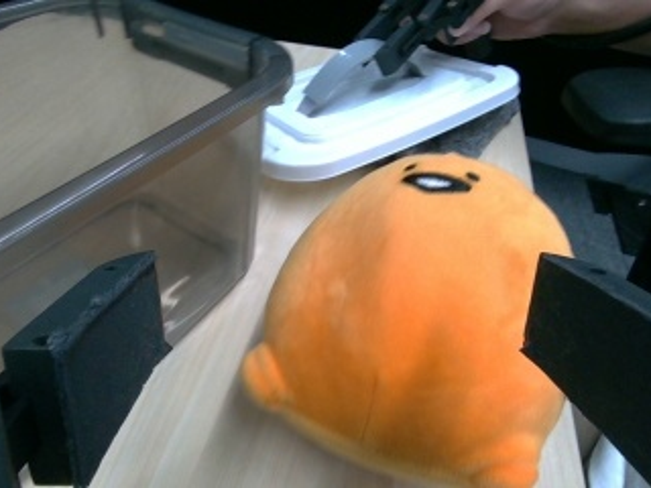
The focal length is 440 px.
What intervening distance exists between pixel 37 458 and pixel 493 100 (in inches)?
15.76

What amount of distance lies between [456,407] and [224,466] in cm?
11.3

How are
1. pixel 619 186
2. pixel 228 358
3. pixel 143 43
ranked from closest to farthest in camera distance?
pixel 228 358, pixel 143 43, pixel 619 186

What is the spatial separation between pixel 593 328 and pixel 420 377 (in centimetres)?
8.1

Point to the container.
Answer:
[78,173]

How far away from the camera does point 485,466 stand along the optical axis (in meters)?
0.143

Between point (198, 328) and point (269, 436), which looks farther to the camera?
point (198, 328)

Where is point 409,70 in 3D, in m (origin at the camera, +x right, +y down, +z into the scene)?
(0.082, -0.171, 0.437)

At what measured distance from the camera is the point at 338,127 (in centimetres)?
34.6

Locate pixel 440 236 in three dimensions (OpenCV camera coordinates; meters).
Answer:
(0.040, -0.002, 0.158)

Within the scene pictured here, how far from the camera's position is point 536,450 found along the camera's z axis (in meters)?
0.148

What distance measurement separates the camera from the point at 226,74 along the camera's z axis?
227mm

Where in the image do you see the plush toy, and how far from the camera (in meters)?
(413, 306), 0.149 meters

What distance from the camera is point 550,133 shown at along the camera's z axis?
1.221 meters

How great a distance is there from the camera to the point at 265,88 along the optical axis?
180 mm

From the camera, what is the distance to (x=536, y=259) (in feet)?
0.541

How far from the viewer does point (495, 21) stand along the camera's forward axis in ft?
1.336

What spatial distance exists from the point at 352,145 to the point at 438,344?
0.662 feet

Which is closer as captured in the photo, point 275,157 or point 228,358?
point 228,358
